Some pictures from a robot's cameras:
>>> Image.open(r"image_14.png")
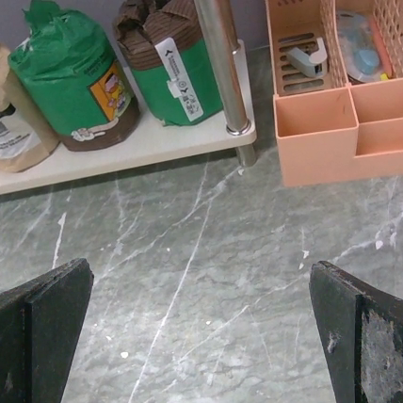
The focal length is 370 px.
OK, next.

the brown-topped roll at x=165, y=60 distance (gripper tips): 300 millimeters
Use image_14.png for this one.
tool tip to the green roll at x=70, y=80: 335 millimeters
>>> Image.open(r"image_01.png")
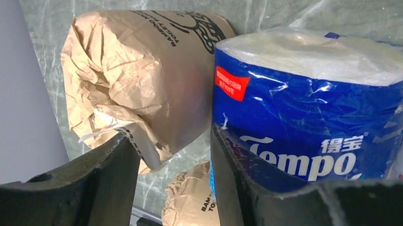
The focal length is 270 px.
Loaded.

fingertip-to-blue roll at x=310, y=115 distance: 63 millimeters
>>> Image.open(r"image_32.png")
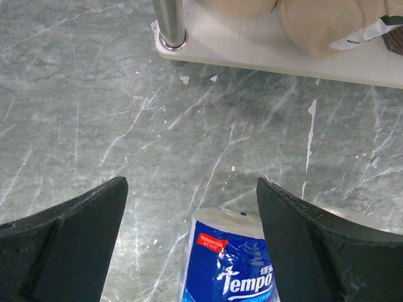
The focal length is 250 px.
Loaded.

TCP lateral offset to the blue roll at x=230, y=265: 27 millimeters to the right
